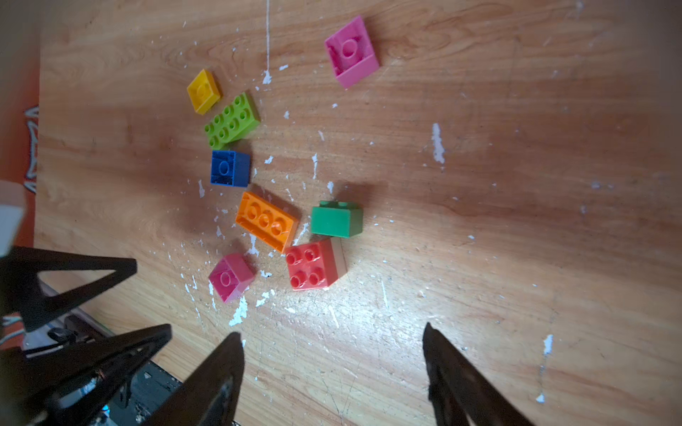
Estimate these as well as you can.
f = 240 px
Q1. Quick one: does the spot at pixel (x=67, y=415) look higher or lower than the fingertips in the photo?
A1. lower

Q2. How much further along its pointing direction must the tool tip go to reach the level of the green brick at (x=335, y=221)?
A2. 91 millimetres

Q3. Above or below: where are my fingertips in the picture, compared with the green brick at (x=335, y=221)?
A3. below

